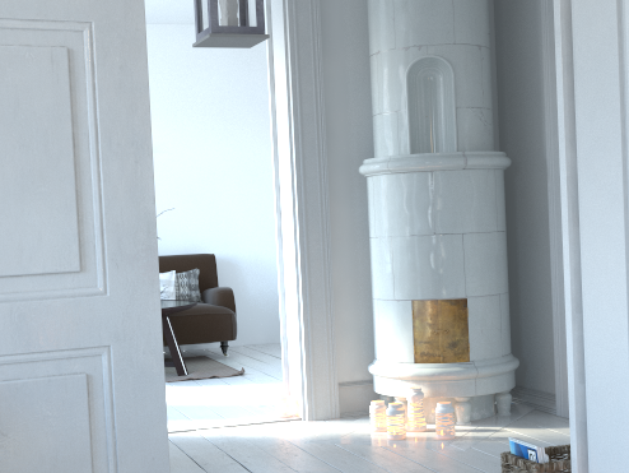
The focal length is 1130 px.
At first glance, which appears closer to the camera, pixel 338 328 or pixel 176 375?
pixel 338 328

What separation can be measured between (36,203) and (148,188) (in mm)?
257

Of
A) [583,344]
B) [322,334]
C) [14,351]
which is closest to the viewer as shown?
[14,351]

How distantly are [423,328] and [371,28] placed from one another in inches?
61.0

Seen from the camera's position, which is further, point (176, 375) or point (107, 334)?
point (176, 375)

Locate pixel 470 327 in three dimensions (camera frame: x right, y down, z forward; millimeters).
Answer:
(767, 445, 5543)

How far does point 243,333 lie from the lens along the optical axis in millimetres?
9936

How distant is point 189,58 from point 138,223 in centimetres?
744

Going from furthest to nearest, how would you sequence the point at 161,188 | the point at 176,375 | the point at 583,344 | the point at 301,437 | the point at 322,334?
the point at 161,188
the point at 176,375
the point at 322,334
the point at 301,437
the point at 583,344

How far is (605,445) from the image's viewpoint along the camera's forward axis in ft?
10.4

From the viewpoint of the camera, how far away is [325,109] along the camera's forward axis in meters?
5.99

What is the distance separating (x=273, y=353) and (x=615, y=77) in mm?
6378

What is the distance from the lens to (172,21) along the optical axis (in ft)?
31.6

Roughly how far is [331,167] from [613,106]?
3.01m

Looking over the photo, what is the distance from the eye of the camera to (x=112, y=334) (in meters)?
2.52

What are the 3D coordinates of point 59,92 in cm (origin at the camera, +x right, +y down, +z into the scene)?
(-56, -31, 248)

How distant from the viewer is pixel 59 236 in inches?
97.3

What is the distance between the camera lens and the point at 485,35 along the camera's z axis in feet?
18.8

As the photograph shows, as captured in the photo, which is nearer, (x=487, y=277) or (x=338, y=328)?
(x=487, y=277)

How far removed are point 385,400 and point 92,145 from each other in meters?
3.70

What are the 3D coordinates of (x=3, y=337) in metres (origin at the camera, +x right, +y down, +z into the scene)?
(-0.67, 0.22, 2.41)

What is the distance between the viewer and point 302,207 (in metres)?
5.89

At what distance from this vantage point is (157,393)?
257 cm
